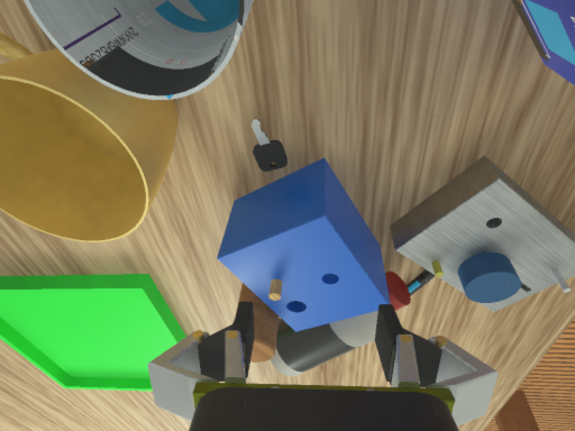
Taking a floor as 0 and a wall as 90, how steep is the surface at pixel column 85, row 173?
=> 81°.
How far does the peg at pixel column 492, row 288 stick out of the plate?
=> 1.8 cm.
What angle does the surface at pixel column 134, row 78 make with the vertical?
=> 4°.
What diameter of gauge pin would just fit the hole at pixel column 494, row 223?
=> 1.0 cm.
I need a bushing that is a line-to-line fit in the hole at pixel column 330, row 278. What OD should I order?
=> 1.1 cm.
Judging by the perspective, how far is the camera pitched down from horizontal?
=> 48°.
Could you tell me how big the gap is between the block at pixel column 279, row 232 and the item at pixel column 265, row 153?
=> 0.8 cm.
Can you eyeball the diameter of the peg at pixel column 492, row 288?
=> 3.7 cm.
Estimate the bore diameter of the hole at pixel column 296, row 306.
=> 1.5 cm.
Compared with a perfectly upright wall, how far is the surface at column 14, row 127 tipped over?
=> 7°.
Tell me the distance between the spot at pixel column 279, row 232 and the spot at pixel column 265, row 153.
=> 6.1 cm.
